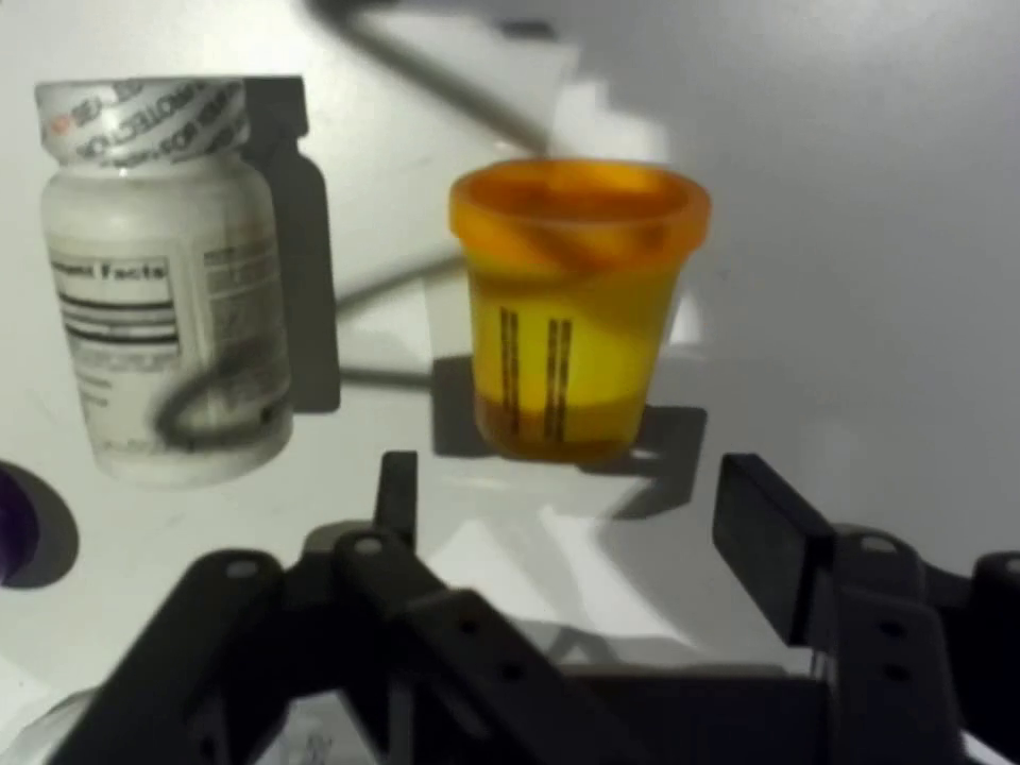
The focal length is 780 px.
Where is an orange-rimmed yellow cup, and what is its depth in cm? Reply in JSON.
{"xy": [574, 329], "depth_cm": 14.5}
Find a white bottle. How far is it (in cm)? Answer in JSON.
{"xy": [170, 320], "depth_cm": 14.9}
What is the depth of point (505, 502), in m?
0.21
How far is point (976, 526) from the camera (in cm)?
20.3
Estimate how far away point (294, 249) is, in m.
0.19
